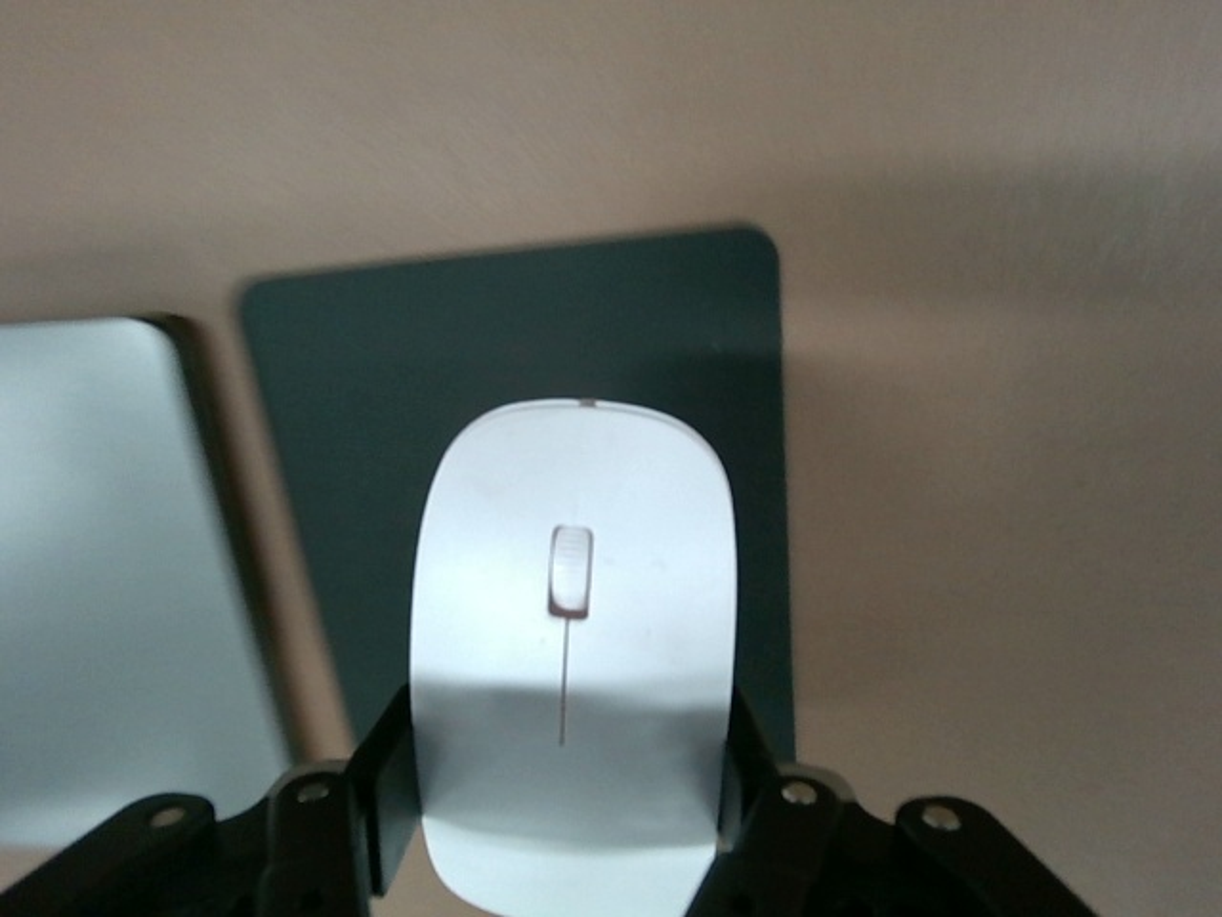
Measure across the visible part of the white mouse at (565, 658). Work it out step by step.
Actual size: about 5.4 cm
Opposite edges: (411, 658), (732, 658)
Size in the image = 732 - 411 = 321 px
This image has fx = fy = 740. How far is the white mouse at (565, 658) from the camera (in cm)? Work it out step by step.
Depth = focal length * actual size / size in the image = 740 * 5.4 / 321 = 12.4 cm
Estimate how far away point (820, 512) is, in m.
0.222
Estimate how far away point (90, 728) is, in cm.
27.8
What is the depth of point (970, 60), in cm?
17.9
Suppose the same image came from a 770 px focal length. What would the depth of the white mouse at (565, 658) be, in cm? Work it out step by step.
Depth = focal length * actual size / size in the image = 770 * 5.4 / 321 = 13.0 cm
